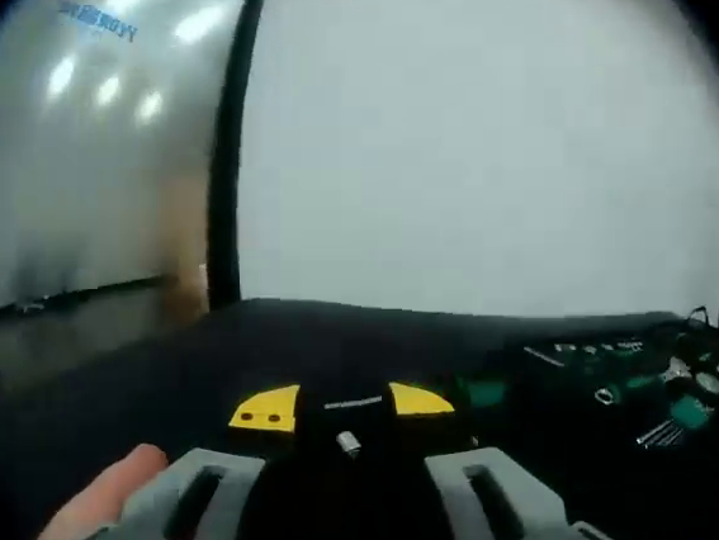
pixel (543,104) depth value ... 15.8 inches
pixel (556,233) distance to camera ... 17.3 inches
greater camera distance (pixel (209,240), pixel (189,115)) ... pixel (209,240)
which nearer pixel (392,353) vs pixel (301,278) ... pixel (392,353)
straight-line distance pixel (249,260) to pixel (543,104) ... 29.9 inches
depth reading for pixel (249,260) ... 22.4 inches
